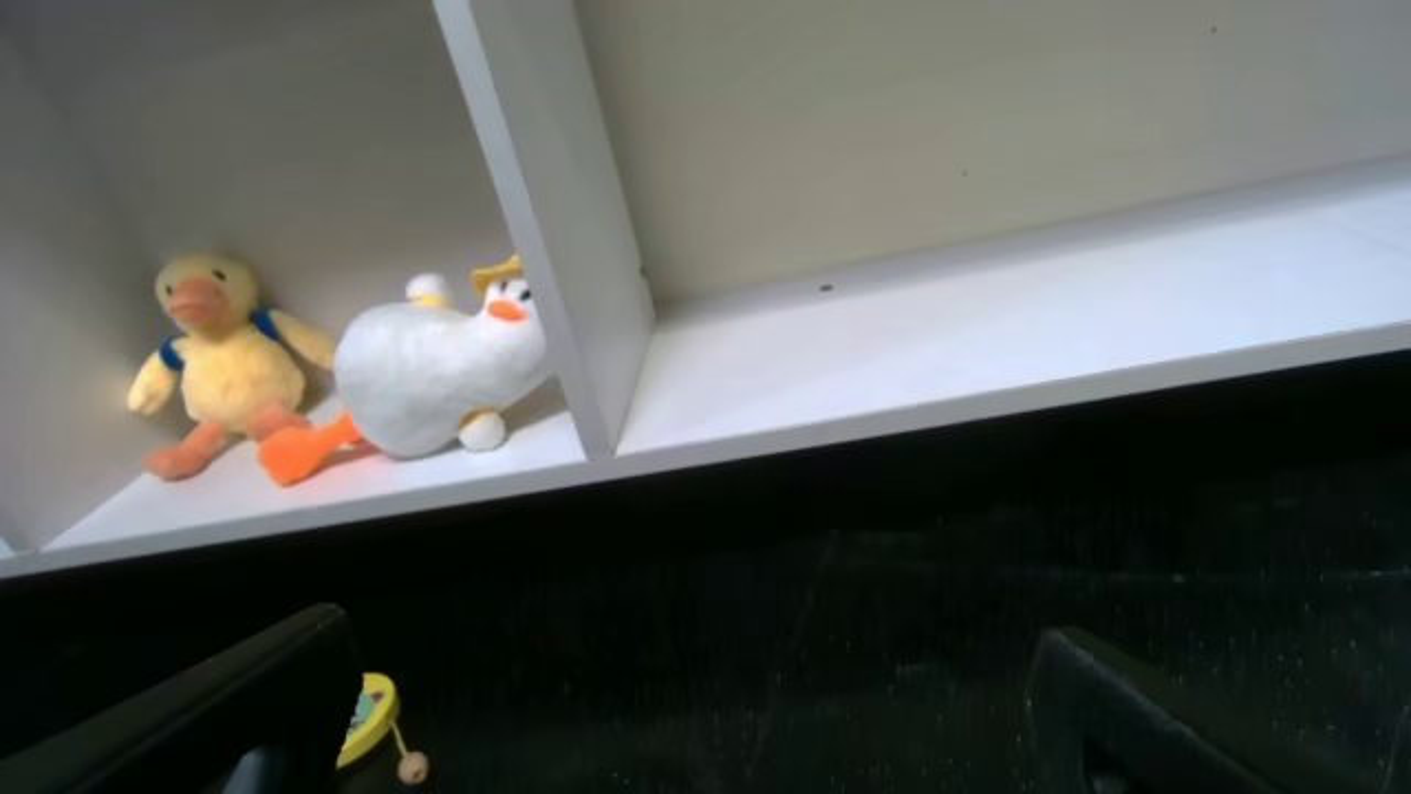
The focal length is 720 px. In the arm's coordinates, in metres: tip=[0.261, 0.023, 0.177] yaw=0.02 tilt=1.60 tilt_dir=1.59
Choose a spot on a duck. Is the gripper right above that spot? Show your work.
Duck: at (223, 360)
Where the gripper would land: below the picture
Gap right in the picture ≈ -0.300 m
Gap up in the picture ≈ 0.305 m
Picture right, in the arm's axes = (cos(yaw), sin(yaw)) = (cos(0.02), sin(0.02)) = (1.000, 0.020)
Picture up, in the arm's axes = (-sin(yaw), cos(yaw)) = (-0.020, 1.000)
Move = gap right × picture right + gap up × picture up = -0.300 × (1.000, 0.020) + 0.305 × (-0.020, 1.000) = (-0.306, 0.299) m
Goal = tip + move = (0.261, 0.023) + (-0.306, 0.299) = (-0.045, 0.322) m
Distance to move = √((-0.306)² + 0.299²) = 0.428 m
Lined up (within 0.02 m)? 0.428 ≥ 0.02, so no
